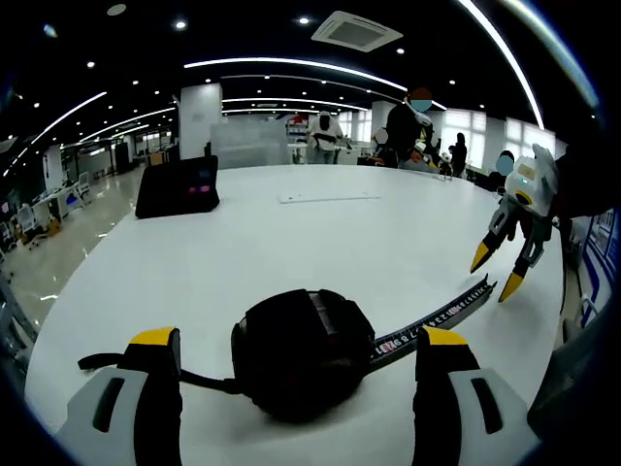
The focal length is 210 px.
**Camera-to-spot at pixel (379, 324) range, in inches?**
roughly 7 in

**Camera-to-case at (302, 351) range, in inches?**
roughly 3 in

**Camera-to-spot at pixel (223, 302) range, in inches?**
roughly 8 in

**Camera-to-spot at pixel (399, 292) range, in inches?**
roughly 9 in

**Camera-to-spot at pixel (157, 337) range, in inches?**
roughly 3 in

**Camera-to-spot at pixel (241, 232) range, in inches?**
roughly 14 in

**Estimate the distance between the camera and the spot at pixel (367, 97). Give it in inches.**
roughly 213 in

**How far off is the spot at pixel (441, 262) from whoever took this picture, in inches?**
roughly 11 in

